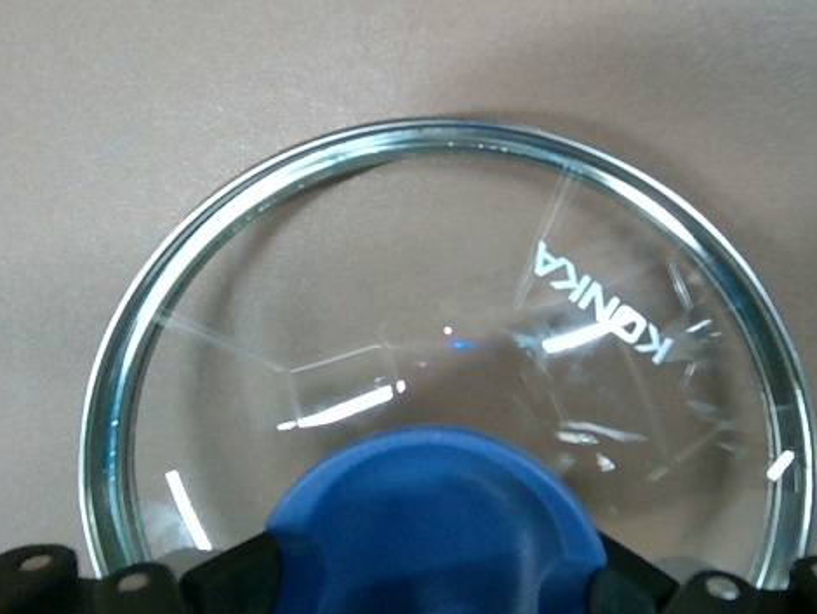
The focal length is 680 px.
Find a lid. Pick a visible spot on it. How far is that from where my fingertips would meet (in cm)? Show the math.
Where the fingertips would meet: pixel (448, 526), depth ≈ 16.4 cm
Lid: pixel (487, 277), depth ≈ 17.1 cm
Ahead = object depth - fingertip depth = 17.1 - 16.4 = 0.7 cm
Right of the fingertips ≈ 1.0 cm
Down from the fingertips ≈ -6.1 cm
Straight-line distance = sqrt(ahead^2 + right^2 + down^2) = sqrt(0.7^2 + 1.0^2 + (-6.1)^2) = 6.2 cm
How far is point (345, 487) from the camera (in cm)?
13.0
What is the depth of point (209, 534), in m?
0.19
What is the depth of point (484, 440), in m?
0.13
